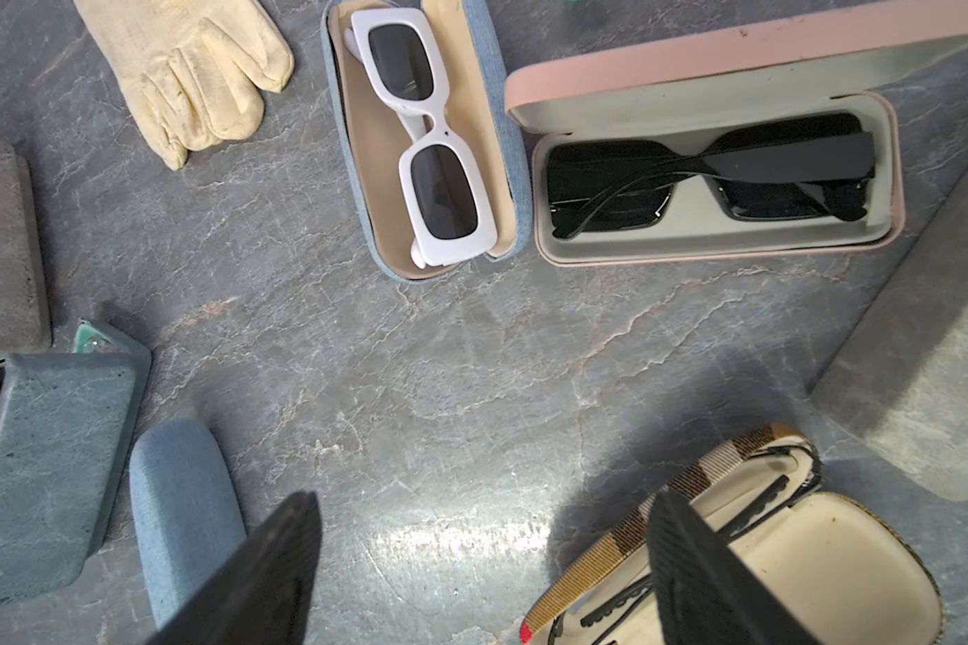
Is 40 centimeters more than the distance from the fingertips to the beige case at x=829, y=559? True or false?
True
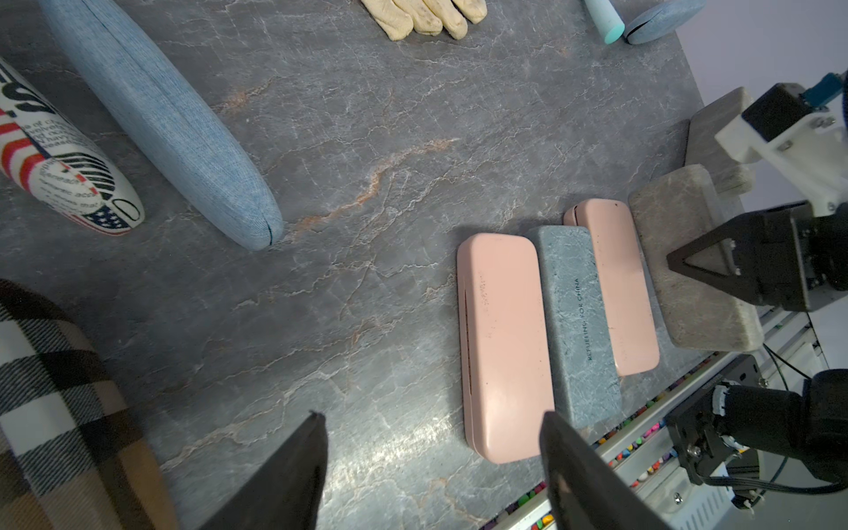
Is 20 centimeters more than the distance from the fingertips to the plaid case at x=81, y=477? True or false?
True
